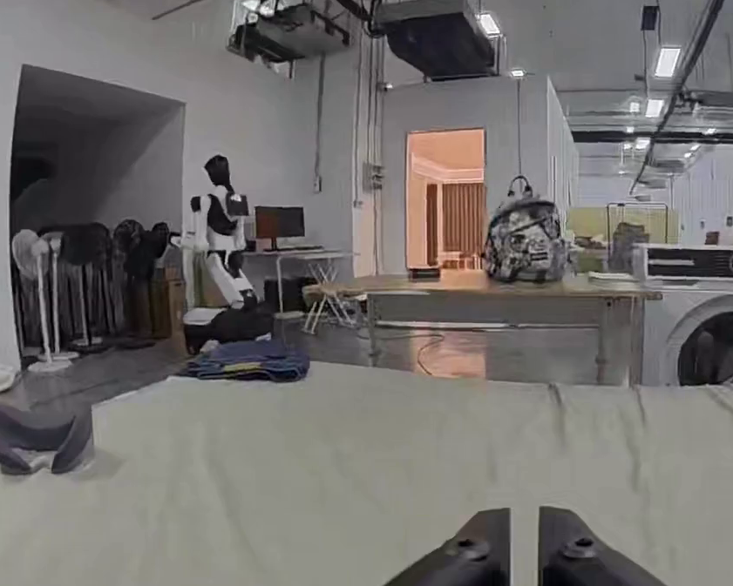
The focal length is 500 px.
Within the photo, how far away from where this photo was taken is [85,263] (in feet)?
14.314

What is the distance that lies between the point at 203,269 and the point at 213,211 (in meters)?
1.603

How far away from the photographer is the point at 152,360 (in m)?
3.928

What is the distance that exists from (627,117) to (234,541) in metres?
8.670

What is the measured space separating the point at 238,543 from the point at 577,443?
47.1 cm

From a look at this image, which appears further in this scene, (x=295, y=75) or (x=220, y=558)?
(x=295, y=75)

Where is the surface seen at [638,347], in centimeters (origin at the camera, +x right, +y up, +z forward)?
(81.3, -17.2, 133.7)

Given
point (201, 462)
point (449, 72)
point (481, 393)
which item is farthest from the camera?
point (449, 72)

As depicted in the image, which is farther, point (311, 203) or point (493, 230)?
point (311, 203)

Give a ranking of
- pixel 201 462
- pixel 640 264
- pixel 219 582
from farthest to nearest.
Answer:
pixel 640 264 → pixel 201 462 → pixel 219 582

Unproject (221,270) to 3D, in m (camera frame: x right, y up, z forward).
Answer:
(-1.167, 0.176, 3.945)

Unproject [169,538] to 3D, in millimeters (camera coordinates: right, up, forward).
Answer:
(-220, -247, 466)

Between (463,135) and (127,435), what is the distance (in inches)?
260.12

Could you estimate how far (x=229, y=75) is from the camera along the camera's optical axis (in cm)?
553.8

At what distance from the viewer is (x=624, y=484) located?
50.6cm

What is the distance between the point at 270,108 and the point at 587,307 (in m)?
5.733

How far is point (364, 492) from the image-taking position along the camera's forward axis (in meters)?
0.561

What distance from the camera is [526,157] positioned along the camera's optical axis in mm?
6151

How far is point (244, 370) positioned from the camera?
1.042 metres

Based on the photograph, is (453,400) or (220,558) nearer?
(220,558)

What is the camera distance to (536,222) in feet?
4.713

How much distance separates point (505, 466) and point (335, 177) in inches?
243.19

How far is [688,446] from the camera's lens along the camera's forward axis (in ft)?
1.868
